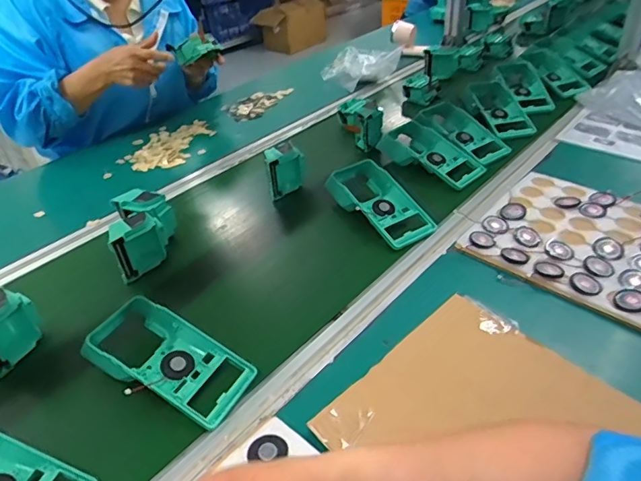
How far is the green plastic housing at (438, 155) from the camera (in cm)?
85.0
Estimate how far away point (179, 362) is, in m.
0.498
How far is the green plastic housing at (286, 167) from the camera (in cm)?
82.6
